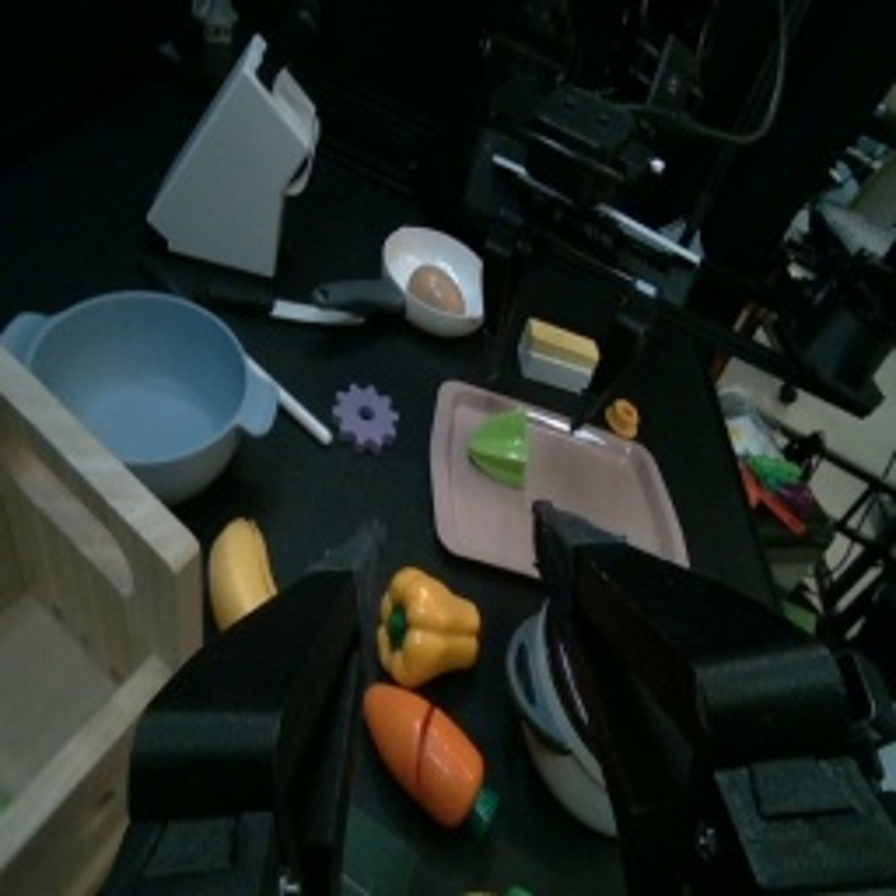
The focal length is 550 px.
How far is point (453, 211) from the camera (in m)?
0.623
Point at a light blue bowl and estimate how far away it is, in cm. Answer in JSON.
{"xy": [169, 390], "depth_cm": 36.7}
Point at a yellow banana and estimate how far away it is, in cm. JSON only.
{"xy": [239, 579], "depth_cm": 28.9}
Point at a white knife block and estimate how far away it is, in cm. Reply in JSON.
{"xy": [222, 201], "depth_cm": 43.9}
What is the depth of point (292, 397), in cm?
41.3
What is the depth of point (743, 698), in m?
0.072
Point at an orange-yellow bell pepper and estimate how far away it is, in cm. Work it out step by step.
Location: (425, 631)
Opposite edges: (379, 628), (477, 628)
Apparent size = 477 - 379 = 98 px
Real size ≈ 5.7 cm
Distance = focal length · real size / apparent size = 550 · 5.7 / 98 = 32.0 cm
